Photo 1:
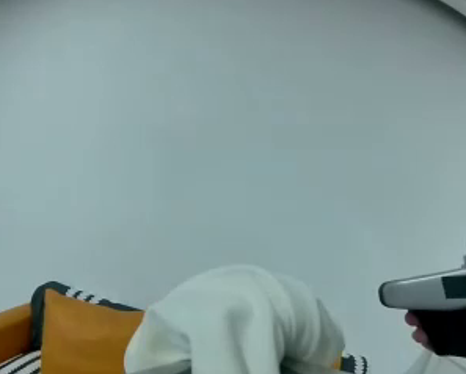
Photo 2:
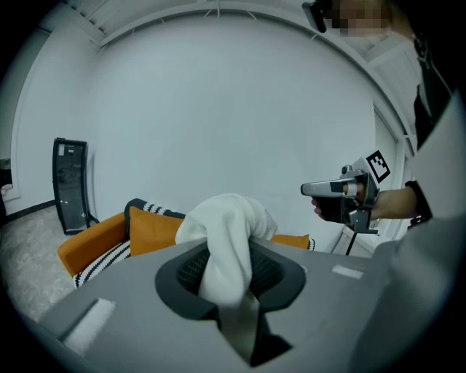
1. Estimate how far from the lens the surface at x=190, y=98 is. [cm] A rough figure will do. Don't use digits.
Sixty-five centimetres
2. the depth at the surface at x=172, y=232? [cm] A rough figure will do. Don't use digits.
Fifty-three centimetres
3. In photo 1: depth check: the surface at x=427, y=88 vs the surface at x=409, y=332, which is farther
The surface at x=427, y=88
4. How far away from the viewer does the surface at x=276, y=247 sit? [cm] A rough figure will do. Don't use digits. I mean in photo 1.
Ninety-four centimetres
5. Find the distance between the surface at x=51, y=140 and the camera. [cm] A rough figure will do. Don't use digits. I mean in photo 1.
One hundred twelve centimetres
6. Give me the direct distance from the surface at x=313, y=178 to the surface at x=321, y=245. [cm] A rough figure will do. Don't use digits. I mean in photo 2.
Seventy-two centimetres
